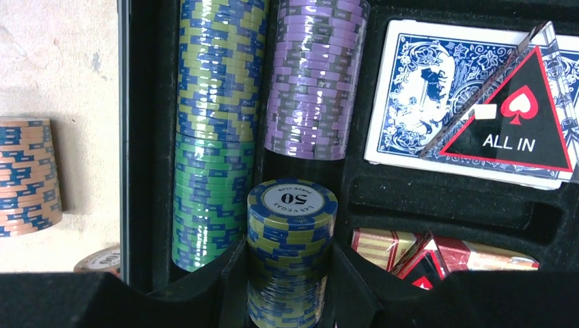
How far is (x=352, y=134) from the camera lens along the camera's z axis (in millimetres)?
144

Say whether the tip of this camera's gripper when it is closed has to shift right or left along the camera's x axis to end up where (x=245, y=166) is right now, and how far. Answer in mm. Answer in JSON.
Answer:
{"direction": "left", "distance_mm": 22}

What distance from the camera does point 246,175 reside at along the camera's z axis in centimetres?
14.8

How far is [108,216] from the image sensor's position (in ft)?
0.666

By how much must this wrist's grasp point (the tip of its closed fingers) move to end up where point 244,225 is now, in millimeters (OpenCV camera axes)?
(-24, -6, 10)

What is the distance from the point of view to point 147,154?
0.466 ft

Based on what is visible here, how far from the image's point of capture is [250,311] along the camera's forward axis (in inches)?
5.31

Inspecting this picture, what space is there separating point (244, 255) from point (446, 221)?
4.29 inches

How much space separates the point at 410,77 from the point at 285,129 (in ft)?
0.205

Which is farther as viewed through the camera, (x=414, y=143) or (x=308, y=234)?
(x=414, y=143)

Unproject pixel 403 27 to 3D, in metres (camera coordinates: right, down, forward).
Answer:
(0.049, -0.062, 0.131)

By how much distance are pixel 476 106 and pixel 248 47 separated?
0.103m

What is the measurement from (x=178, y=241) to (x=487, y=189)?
157 mm

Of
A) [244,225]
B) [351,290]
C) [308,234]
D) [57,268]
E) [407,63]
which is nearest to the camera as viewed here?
[351,290]

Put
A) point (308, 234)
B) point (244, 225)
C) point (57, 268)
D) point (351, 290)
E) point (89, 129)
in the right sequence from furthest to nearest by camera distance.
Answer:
point (57, 268) → point (89, 129) → point (244, 225) → point (308, 234) → point (351, 290)

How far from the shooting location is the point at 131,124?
13.3cm

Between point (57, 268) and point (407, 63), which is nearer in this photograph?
point (407, 63)

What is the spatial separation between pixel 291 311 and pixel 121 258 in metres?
0.089

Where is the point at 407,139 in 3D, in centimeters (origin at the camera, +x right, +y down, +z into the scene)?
(5.3, -1.3, 14.0)

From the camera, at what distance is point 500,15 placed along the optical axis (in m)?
0.123

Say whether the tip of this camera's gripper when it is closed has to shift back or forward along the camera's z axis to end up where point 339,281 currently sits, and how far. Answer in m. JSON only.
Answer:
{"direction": "back", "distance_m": 0.044}

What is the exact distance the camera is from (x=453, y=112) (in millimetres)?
135

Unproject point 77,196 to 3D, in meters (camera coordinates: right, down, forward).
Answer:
(-0.151, 0.020, 0.203)

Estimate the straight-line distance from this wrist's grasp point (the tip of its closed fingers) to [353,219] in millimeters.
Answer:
35

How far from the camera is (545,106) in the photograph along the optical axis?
123mm

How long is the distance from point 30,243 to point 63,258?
27 millimetres

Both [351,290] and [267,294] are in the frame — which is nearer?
[351,290]
